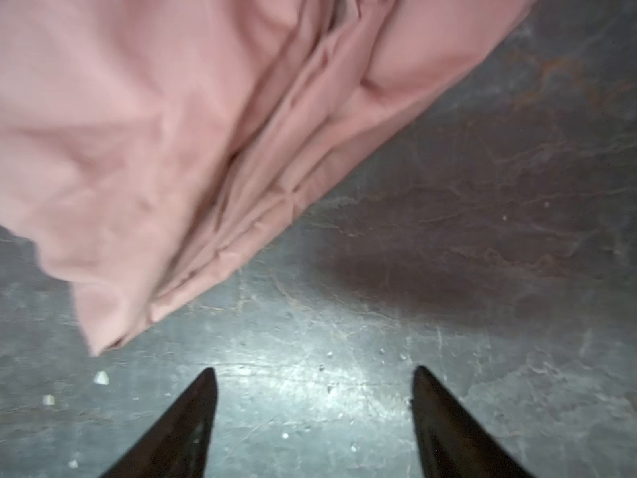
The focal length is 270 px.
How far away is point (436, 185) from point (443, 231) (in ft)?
0.072

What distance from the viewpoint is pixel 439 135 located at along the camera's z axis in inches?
5.29

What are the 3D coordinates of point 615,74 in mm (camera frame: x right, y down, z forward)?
(131, -68, 122)

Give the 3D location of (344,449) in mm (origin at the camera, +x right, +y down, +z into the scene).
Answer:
(14, 107, 151)

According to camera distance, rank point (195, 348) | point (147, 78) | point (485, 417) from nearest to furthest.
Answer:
point (147, 78) < point (485, 417) < point (195, 348)

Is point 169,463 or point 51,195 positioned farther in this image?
point 51,195

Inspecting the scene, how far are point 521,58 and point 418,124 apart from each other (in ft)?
0.171

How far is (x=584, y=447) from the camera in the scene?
133 mm

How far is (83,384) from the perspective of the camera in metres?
0.177

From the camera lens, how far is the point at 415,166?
0.137 metres

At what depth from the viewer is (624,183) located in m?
0.124

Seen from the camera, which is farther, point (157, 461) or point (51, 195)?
point (51, 195)

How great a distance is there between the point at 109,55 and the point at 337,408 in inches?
7.79

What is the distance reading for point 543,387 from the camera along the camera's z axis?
0.134m

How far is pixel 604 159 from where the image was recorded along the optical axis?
0.125m

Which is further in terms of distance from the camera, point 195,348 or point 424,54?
point 195,348

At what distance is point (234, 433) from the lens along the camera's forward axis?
0.529 ft

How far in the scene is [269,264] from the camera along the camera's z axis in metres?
0.152

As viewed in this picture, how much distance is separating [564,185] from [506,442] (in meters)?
0.119

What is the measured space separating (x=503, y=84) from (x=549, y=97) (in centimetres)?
2.1

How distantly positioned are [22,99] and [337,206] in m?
0.173

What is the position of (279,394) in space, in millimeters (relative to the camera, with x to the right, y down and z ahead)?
(-22, 82, 155)

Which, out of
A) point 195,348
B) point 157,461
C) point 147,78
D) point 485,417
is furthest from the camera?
point 195,348
